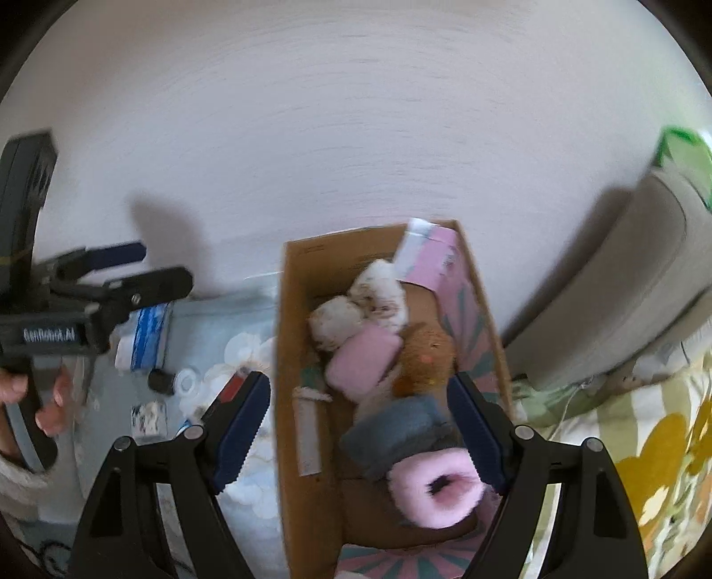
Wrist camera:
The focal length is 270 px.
1. Farther one, the grey plush at (x=395, y=432) or the point at (x=247, y=90)? Format: JSON
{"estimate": "grey plush at (x=395, y=432)"}
2. i need the depth for the brown plush at (x=426, y=351)
[millimeters] Format: JSON
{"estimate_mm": 232}
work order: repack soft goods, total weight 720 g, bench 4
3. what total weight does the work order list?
720 g
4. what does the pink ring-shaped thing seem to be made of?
soft, fuzzy fabric
5. depth check: the point at (x=345, y=91) vs the point at (x=216, y=165), which is farther
Format: JSON
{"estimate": "point at (x=216, y=165)"}
6. The blue-and-white packet at (x=148, y=329) and the pink fuzzy roll at (x=436, y=485): which one is nearer to the camera? Format: JSON
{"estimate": "pink fuzzy roll"}
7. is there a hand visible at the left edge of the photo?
yes, there's a hand at the left edge.
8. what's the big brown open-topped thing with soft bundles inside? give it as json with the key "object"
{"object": "cardboard box"}
